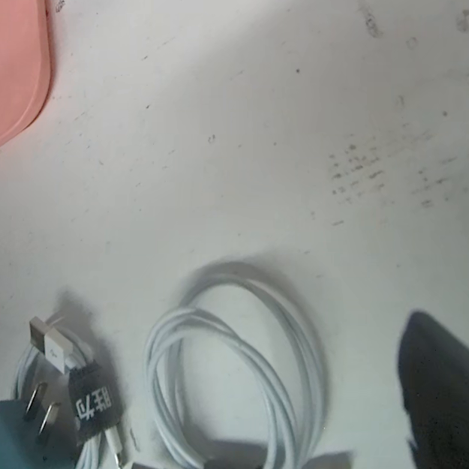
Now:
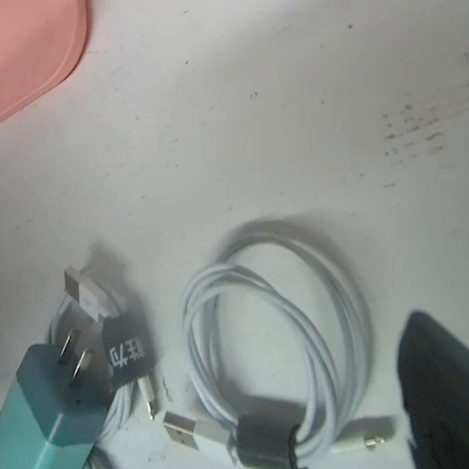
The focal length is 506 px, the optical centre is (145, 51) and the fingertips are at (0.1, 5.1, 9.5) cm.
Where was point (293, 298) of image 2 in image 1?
[251, 340]
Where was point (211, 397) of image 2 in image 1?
[177, 444]
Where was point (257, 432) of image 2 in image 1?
out of view
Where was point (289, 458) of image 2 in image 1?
out of view
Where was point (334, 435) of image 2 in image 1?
out of view
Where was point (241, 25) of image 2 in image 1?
[197, 70]
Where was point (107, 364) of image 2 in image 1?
[74, 417]
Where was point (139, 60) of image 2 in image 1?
[102, 105]
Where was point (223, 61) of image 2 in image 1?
[182, 105]
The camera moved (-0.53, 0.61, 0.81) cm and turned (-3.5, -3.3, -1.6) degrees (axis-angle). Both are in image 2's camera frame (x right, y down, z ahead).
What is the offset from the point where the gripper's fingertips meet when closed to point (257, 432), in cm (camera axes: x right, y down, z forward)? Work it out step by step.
Same point in image 1: out of view, so can't triangulate
Depth ~ 17.6 cm
Right of the camera ~ 3.9 cm
Down from the camera ~ 12.4 cm
Offset = (right, down, depth) - fingertips = (3.9, 12.4, 17.6) - (0.1, 5.1, 9.5) = (3.8, 7.3, 8.1) cm
Between the fingers? no
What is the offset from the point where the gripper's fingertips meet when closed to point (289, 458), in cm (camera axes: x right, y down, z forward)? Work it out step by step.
Same point in image 1: out of view, so can't triangulate
Depth ~ 16.6 cm
Right of the camera ~ 4.7 cm
Down from the camera ~ 12.5 cm
Offset = (right, down, depth) - fingertips = (4.7, 12.5, 16.6) - (0.1, 5.1, 9.5) = (4.6, 7.4, 7.1) cm
Between the fingers? no
